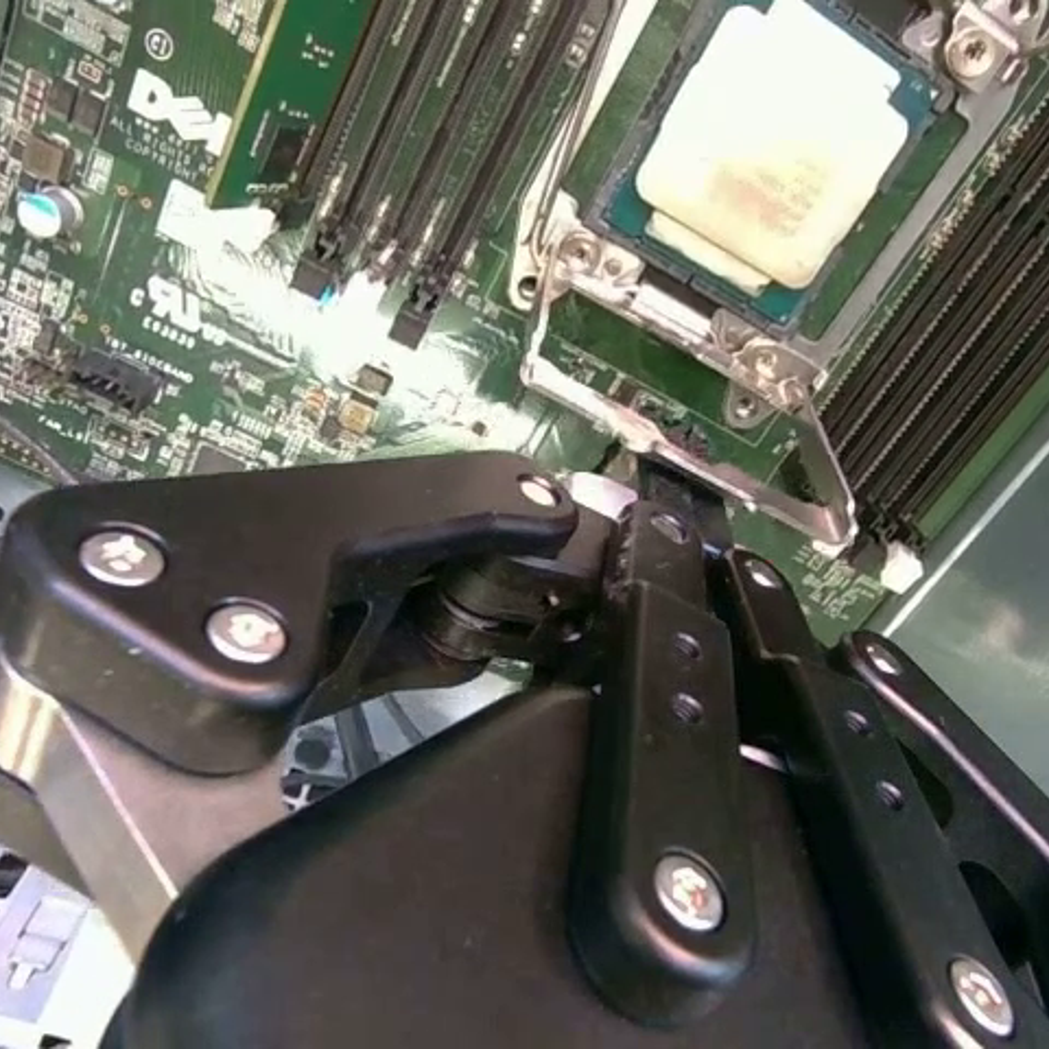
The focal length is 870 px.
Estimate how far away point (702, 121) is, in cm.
16.3
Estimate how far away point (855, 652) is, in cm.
12.1
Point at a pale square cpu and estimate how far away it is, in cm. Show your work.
Position in the image: (776, 156)
Edges: (677, 92), (863, 207)
Size in pixels = √((863 - 677)² + (207 - 92)²) = 219 px
Real size ≈ 4.3 cm
Distance = focal length · real size / size in pixels = 870 · 4.3 / 219 = 17.1 cm
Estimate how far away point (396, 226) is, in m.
0.17
